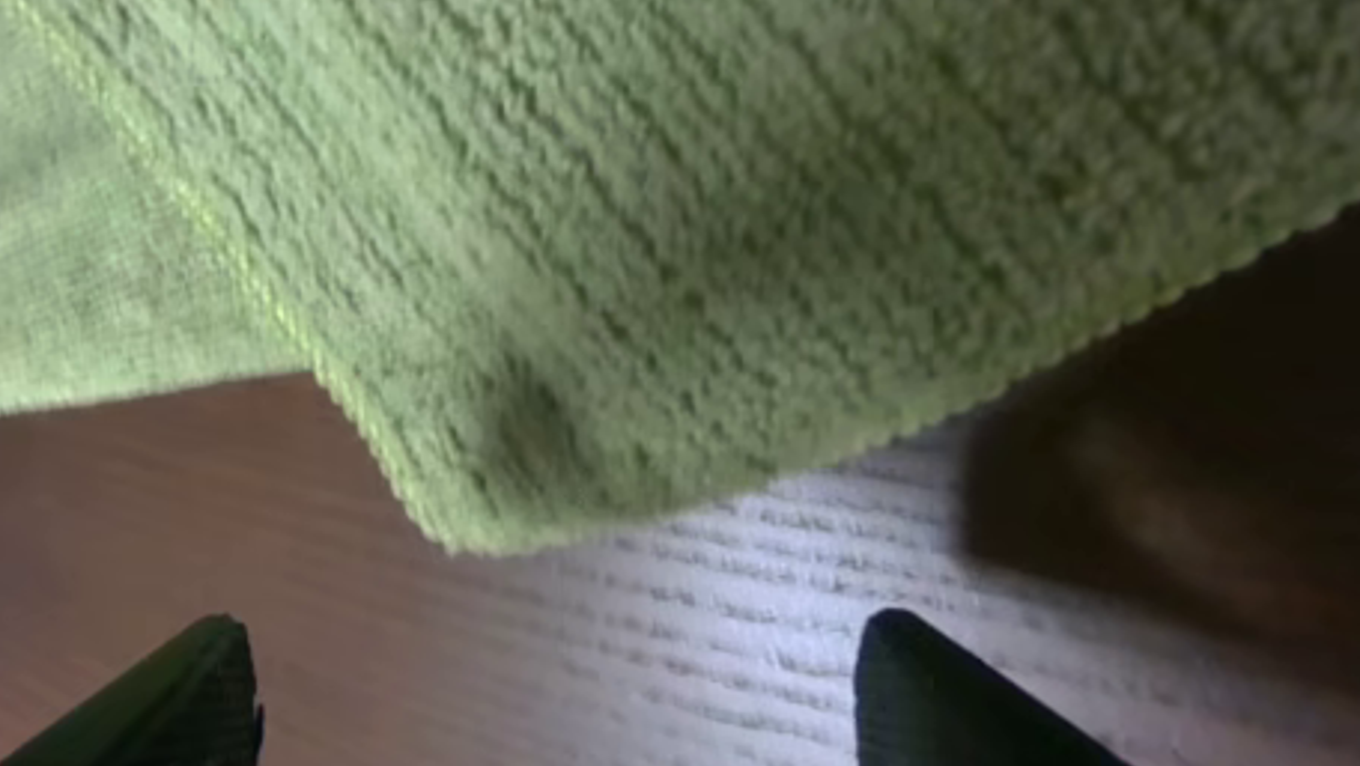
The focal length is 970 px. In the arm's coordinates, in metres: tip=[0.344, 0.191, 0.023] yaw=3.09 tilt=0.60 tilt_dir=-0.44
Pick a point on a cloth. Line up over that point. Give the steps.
Cloth: pixel (290, 156)
Where the gripper would land: (689, 556)
Error right in the picture ~ -0.039 m
Error up in the picture ~ 0.050 m
Picture right, in the arm's axes = (cos(yaw), sin(yaw)) = (cos(3.09), sin(3.09)) = (-0.999, 0.052)
Picture up, in the arm's axes = (-sin(yaw), cos(yaw)) = (-0.052, -0.999)
Move = error right * picture right + error up * picture up = -0.039 * (-0.999, 0.052) + 0.050 * (-0.052, -0.999) = (0.036, -0.052) m
Goal = tip + move = (0.344, 0.191) + (0.036, -0.052) = (0.380, 0.139) m
Length of the move = sqrt(0.036**2 + (-0.052)**2) = 0.063 m
Already lined up (within 0.02 m)? 0.063 >= 0.02, so no
